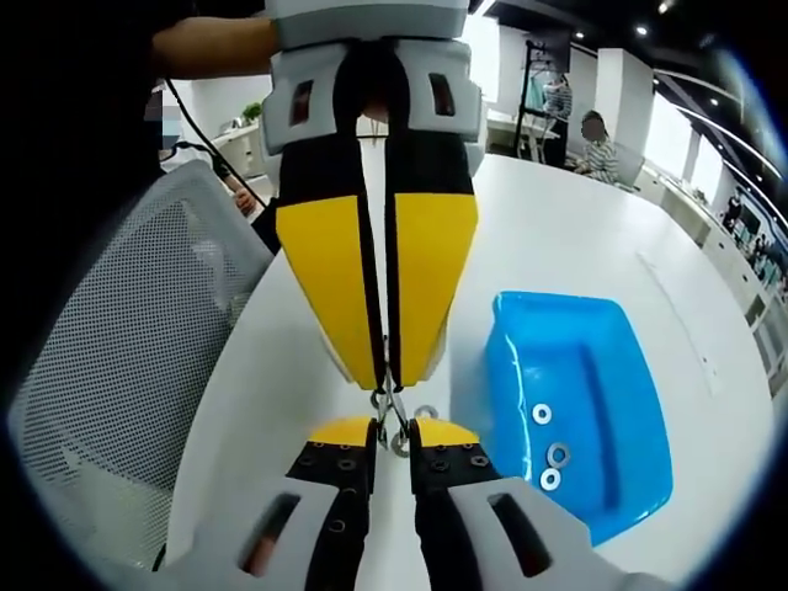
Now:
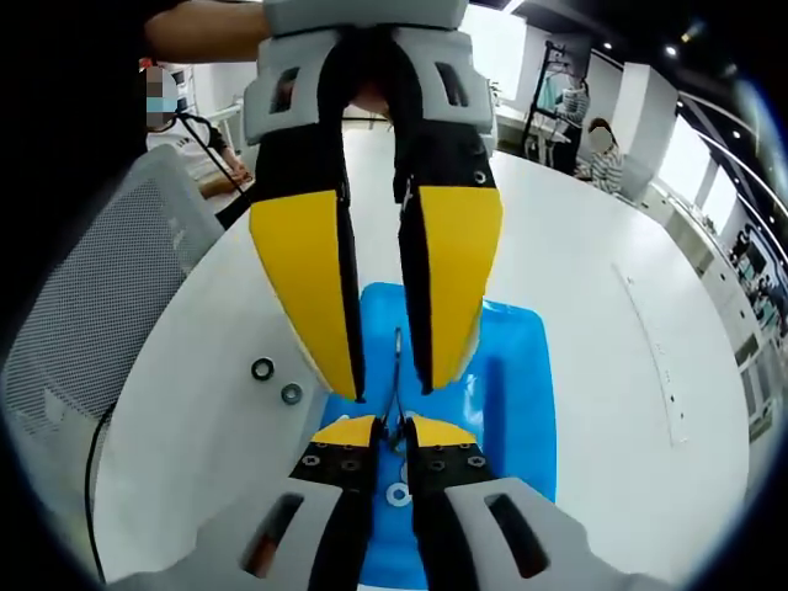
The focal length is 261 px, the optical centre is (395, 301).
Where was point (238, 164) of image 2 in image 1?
[241, 189]
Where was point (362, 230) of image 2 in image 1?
hidden
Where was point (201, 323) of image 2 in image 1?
[282, 357]
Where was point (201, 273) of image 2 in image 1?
[259, 298]
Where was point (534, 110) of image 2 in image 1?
[523, 110]
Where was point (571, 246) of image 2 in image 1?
[601, 242]
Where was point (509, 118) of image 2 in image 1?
[499, 122]
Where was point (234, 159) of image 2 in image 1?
[237, 184]
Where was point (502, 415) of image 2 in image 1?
[601, 392]
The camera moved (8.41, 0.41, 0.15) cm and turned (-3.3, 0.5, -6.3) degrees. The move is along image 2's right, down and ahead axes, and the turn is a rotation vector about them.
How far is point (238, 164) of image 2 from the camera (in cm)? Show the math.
In image 1: (241, 189)
Lens distortion: too large to triangulate
Depth by eye ~ 78.8 cm
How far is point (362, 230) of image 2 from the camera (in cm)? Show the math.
In image 1: hidden, so can't triangulate
Depth by eye ~ 29.3 cm
